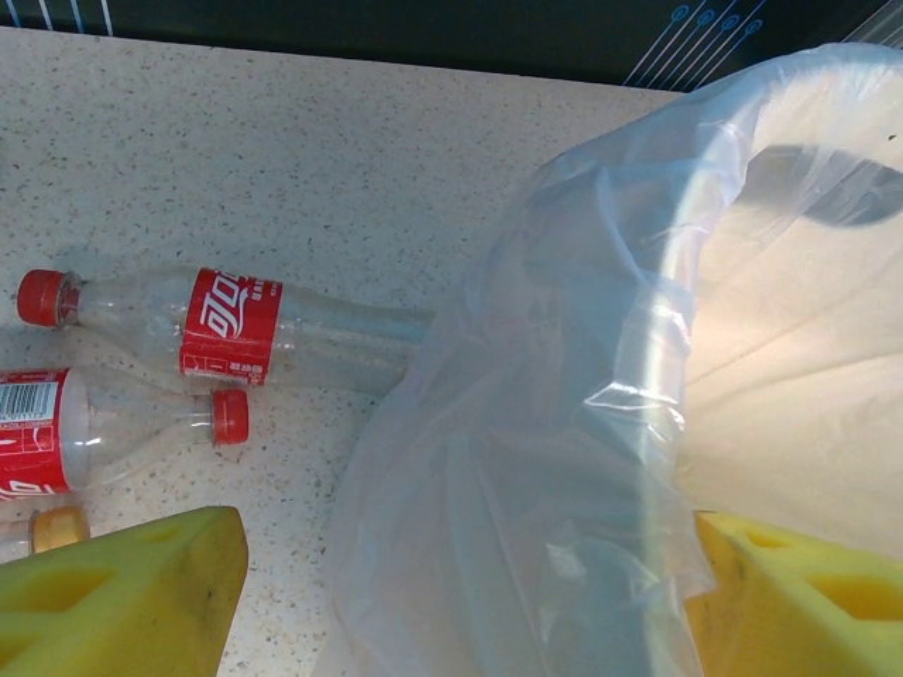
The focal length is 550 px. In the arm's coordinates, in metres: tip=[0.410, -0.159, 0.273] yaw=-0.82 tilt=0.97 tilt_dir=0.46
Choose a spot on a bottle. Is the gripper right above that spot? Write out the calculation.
Bottle: at (189, 320)
Where the gripper would land: (286, 575)
Error right in the image ~ -0.072 m
Error up in the image ~ 0.119 m
Image right, in the arm's axes = (cos(yaw), sin(yaw)) = (cos(-0.82), sin(-0.82)) = (0.682, -0.731)
Image up, in the arm's axes = (-sin(yaw), cos(yaw)) = (0.731, 0.682)
Move = error right * image right + error up * image up = -0.072 * (0.682, -0.731) + 0.119 * (0.731, 0.682) = (0.038, 0.134) m
Goal = tip + move = (0.410, -0.159) + (0.038, 0.134) = (0.448, -0.025) m
Distance to move = sqrt(0.038**2 + 0.134**2) = 0.139 m
Lined up (within 0.02 m)? 0.139 >= 0.02, so no
